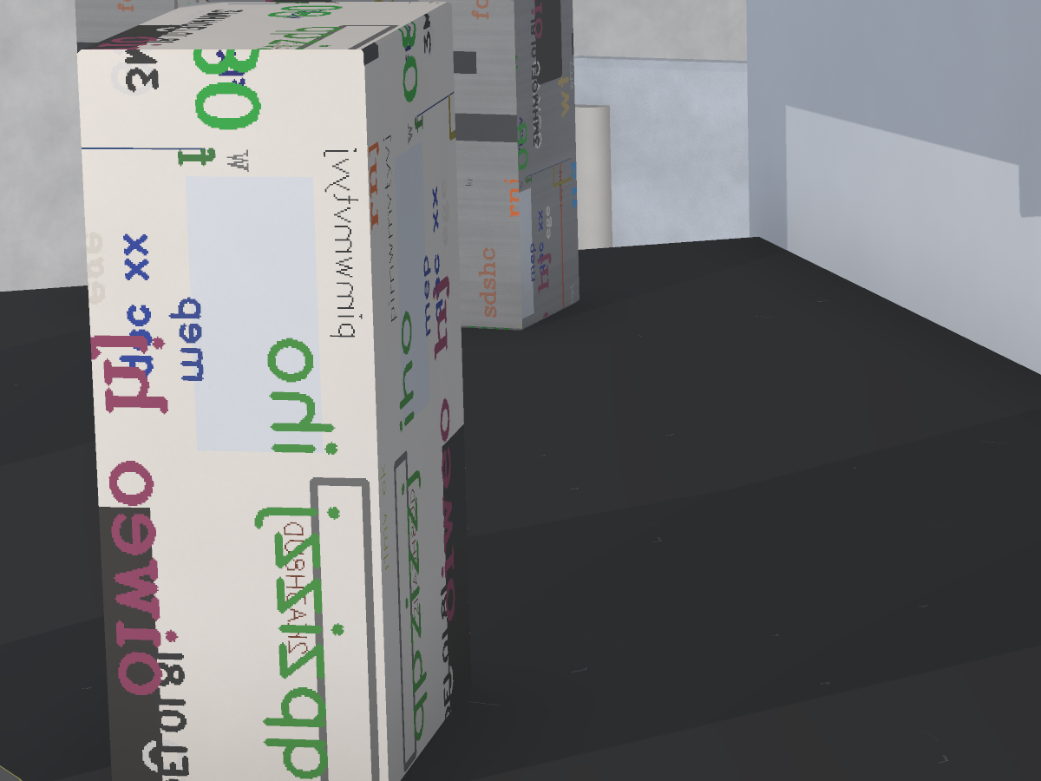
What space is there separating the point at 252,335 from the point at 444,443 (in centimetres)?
8.3

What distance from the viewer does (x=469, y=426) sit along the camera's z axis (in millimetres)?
1275

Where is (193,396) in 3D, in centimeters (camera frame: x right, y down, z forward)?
(-7.2, 0.1, 88.8)

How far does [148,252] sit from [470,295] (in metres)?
0.552

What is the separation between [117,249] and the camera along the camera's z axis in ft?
2.902

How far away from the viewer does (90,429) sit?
4.219 ft

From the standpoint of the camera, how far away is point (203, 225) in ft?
2.886

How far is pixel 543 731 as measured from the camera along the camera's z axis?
3.108ft

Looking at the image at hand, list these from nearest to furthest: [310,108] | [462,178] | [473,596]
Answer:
[310,108] → [473,596] → [462,178]

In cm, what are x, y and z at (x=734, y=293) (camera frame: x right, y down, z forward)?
(7.9, -3.6, 148.6)

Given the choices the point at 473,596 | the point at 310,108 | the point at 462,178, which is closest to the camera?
the point at 310,108

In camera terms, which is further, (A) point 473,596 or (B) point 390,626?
(A) point 473,596

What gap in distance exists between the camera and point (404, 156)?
0.905 meters

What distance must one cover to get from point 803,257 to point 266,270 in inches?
27.38

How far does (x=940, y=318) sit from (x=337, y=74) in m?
0.582

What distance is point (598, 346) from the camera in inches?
54.95

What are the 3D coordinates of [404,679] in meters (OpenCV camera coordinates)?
(-0.026, 0.065, 0.913)

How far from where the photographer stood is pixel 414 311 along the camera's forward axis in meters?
0.917

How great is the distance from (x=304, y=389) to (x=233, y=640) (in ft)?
0.198

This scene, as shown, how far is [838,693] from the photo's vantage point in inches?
38.28

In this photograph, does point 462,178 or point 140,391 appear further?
point 462,178
